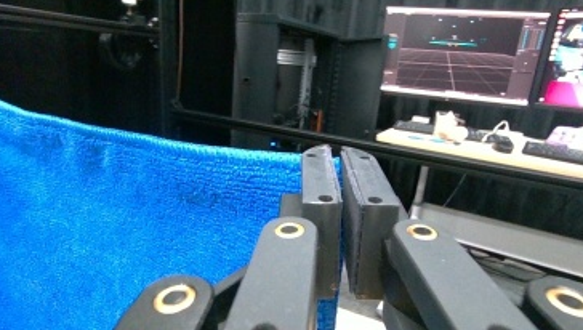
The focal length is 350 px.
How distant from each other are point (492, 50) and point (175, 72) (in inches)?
50.23

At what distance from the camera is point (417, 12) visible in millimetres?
1396

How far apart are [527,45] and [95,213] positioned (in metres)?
1.547

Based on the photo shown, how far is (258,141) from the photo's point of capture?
1584 mm

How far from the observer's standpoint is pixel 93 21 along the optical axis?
1169 millimetres

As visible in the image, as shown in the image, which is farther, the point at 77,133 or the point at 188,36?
the point at 188,36

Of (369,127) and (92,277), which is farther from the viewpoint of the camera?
(369,127)

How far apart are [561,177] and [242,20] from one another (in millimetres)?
1340

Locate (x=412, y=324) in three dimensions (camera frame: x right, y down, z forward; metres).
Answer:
(0.024, 0.031, 0.067)

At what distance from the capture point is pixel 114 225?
0.602 feet

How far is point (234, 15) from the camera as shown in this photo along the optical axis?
145.1 cm

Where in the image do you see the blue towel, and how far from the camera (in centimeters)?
(112, 213), 18.4 centimeters

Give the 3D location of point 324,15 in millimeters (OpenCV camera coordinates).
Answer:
(197, -892, 2061)

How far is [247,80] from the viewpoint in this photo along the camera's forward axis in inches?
64.27

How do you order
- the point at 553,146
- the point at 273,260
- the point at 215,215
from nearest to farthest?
the point at 273,260, the point at 215,215, the point at 553,146

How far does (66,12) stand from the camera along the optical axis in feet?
3.862

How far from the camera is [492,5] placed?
63.76 inches

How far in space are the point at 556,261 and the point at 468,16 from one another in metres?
1.048
